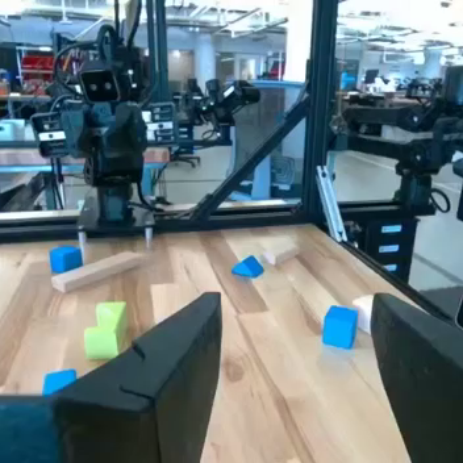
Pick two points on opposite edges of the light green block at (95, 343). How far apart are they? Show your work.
Actual size ≈ 3.1 cm
Edge pixels: (84, 343), (117, 343)
Size in the image = 117 - 84 = 33 px
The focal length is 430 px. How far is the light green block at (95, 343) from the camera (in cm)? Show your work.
Distance from the camera = focal length × actual size / size in the image = 430 × 3.1 / 33 = 40.4 cm
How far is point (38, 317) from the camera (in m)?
0.479
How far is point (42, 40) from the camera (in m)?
3.609
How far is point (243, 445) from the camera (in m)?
0.320
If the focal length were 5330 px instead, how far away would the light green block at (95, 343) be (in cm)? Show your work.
Distance from the camera = focal length × actual size / size in the image = 5330 × 3.1 / 33 = 500.7 cm
